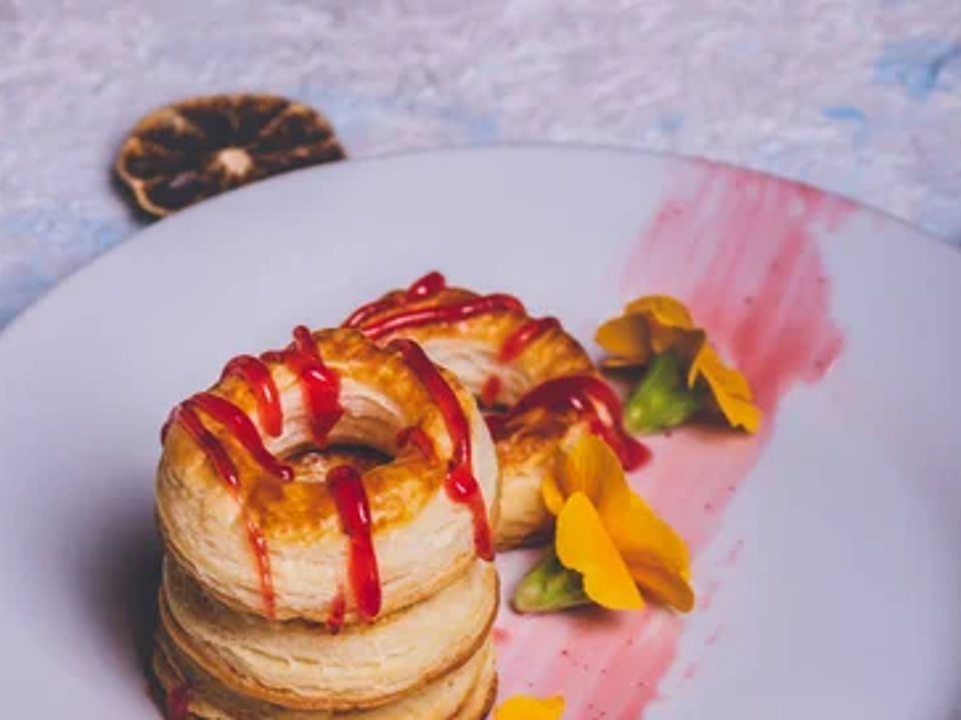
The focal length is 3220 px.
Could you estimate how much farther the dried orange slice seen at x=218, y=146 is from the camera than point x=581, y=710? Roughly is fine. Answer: 17 centimetres
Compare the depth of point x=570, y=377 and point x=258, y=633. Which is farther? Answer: point x=570, y=377
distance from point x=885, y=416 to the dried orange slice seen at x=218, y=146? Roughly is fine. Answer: 22 centimetres
